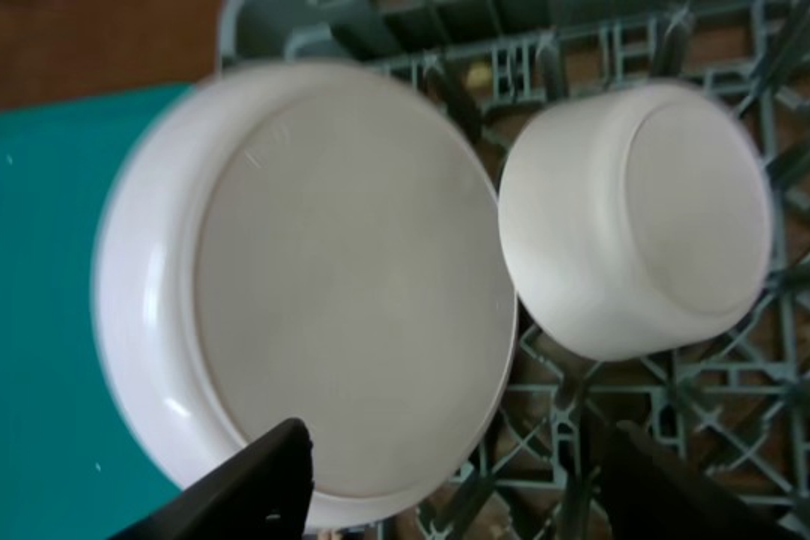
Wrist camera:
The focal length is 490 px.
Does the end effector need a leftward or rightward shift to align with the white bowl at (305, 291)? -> For the white bowl at (305, 291), it's left.
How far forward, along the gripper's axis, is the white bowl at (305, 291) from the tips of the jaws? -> Approx. 6.9 centimetres.
